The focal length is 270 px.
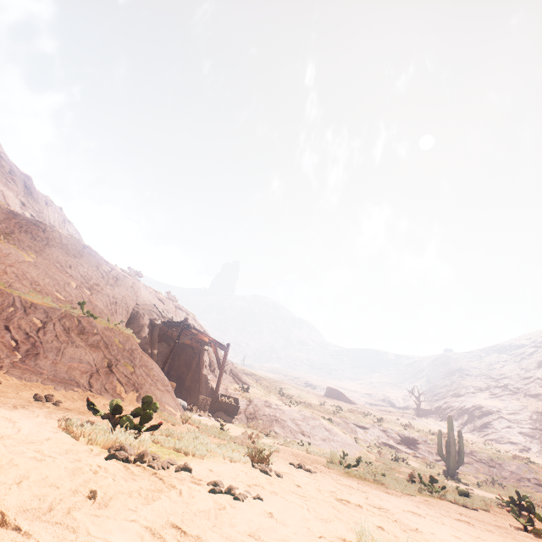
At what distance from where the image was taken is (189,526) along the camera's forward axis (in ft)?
5.49

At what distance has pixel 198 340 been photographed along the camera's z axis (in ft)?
66.8

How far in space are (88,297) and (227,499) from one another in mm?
14722

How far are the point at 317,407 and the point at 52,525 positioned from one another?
1338 inches

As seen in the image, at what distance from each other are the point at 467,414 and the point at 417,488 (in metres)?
56.8

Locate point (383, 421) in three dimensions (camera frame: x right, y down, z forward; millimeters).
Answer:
(12694, 17005, 30656)

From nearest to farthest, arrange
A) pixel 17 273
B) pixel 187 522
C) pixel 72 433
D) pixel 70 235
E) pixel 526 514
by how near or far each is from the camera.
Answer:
pixel 187 522 → pixel 72 433 → pixel 526 514 → pixel 17 273 → pixel 70 235

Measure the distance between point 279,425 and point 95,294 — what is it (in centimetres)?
1377

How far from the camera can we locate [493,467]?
23.4m

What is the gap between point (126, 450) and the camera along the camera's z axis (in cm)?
299

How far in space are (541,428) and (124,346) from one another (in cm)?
5879

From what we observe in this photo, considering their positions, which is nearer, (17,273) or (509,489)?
(17,273)

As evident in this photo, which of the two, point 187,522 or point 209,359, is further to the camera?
point 209,359

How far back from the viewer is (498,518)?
6613mm

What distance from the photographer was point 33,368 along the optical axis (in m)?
7.07

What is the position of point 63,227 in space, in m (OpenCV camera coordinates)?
(-32.69, -6.89, 42.78)

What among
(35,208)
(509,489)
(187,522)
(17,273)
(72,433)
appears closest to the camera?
(187,522)

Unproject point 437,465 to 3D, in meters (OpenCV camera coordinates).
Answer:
(14.51, 16.94, 23.62)

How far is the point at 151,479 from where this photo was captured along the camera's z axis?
7.93ft

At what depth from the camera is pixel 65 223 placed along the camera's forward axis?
43688 mm

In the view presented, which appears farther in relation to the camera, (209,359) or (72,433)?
(209,359)

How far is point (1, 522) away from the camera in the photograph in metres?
1.22

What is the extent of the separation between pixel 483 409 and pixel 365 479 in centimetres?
5876
